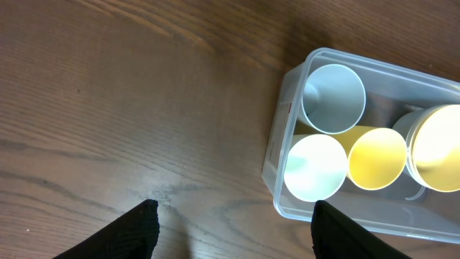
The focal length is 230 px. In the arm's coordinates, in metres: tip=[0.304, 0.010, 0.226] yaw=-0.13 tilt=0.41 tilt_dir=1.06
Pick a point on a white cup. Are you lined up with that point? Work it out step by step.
White cup: at (317, 165)
Spot straight below the gripper: (205, 141)
Error right in the image ~ 0.122 m
Error up in the image ~ -0.018 m
Image right, in the arm's axes = (cos(yaw), sin(yaw)) = (cos(-0.13), sin(-0.13)) = (0.992, -0.130)
Image up, in the arm's axes = (-sin(yaw), cos(yaw)) = (0.130, 0.992)
Move = error right * image right + error up * image up = 0.122 * (0.992, -0.130) + (-0.018) * (0.130, 0.992) = (0.119, -0.034) m
Goal = tip + move = (0.304, 0.010) + (0.119, -0.034) = (0.423, -0.024) m
Distance to move = sqrt(0.119**2 + (-0.034)**2) = 0.124 m
Lined up (within 0.02 m)? 0.124 >= 0.02, so no
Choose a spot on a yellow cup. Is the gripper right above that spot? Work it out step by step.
Yellow cup: at (374, 144)
Spot straight below the gripper: (205, 141)
Error right in the image ~ 0.199 m
Error up in the image ~ 0.003 m
Image right, in the arm's axes = (cos(yaw), sin(yaw)) = (cos(-0.13), sin(-0.13)) = (0.992, -0.130)
Image up, in the arm's axes = (-sin(yaw), cos(yaw)) = (0.130, 0.992)
Move = error right * image right + error up * image up = 0.199 * (0.992, -0.130) + 0.003 * (0.130, 0.992) = (0.198, -0.023) m
Goal = tip + move = (0.304, 0.010) + (0.198, -0.023) = (0.502, -0.013) m
Distance to move = sqrt(0.198**2 + (-0.023)**2) = 0.199 m
Lined up (within 0.02 m)? 0.199 >= 0.02, so no
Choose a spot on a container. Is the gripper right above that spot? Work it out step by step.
Container: at (401, 211)
Spot straight below the gripper: (205, 141)
Error right in the image ~ 0.314 m
Error up in the image ~ -0.117 m
Image right, in the arm's axes = (cos(yaw), sin(yaw)) = (cos(-0.13), sin(-0.13)) = (0.992, -0.130)
Image up, in the arm's axes = (-sin(yaw), cos(yaw)) = (0.130, 0.992)
Move = error right * image right + error up * image up = 0.314 * (0.992, -0.130) + (-0.117) * (0.130, 0.992) = (0.296, -0.157) m
Goal = tip + move = (0.304, 0.010) + (0.296, -0.157) = (0.600, -0.147) m
Distance to move = sqrt(0.296**2 + (-0.157)**2) = 0.335 m
Lined up (within 0.02 m)? 0.335 >= 0.02, so no
